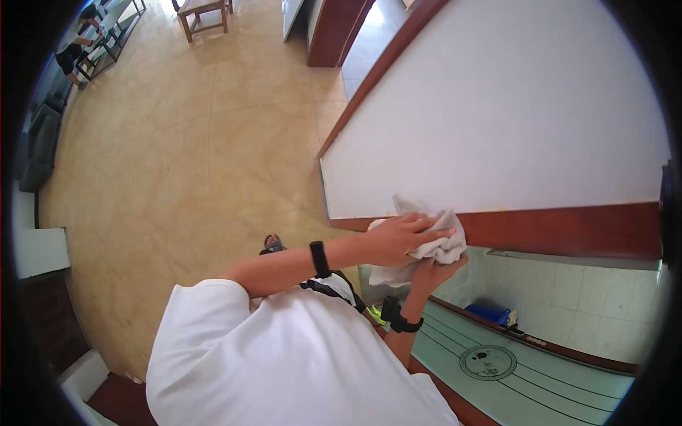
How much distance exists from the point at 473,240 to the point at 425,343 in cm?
81.3

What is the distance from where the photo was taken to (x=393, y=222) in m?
0.392

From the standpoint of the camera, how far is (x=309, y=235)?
4.459 feet

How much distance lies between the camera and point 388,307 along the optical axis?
0.453 m

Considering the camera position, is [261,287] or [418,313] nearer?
[261,287]

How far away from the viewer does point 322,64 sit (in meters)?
1.354

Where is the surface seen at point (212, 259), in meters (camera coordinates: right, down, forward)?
(-0.892, 0.301, 1.262)

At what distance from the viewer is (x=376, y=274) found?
51.3 centimetres

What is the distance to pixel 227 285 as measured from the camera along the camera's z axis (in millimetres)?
292

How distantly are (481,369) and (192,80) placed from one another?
243.7 cm

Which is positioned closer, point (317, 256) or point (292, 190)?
point (317, 256)

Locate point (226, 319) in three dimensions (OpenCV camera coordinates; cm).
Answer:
(-15.1, 13.4, 22.7)

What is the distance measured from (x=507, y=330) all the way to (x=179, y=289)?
49.41 inches

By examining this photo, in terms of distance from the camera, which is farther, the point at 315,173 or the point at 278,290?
the point at 315,173

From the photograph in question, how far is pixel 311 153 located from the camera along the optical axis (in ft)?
4.717

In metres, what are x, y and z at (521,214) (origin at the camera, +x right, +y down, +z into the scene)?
(0.270, -0.001, 0.252)

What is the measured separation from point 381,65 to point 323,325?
0.619 m

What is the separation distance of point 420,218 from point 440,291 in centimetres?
153.3

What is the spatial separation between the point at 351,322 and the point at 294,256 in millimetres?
153

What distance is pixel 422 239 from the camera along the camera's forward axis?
36.1 cm

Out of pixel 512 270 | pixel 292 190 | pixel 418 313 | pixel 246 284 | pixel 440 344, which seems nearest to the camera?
pixel 246 284

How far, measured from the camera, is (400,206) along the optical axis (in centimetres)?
49.0

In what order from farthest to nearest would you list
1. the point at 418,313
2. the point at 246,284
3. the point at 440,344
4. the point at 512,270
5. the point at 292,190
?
the point at 512,270 → the point at 292,190 → the point at 440,344 → the point at 418,313 → the point at 246,284
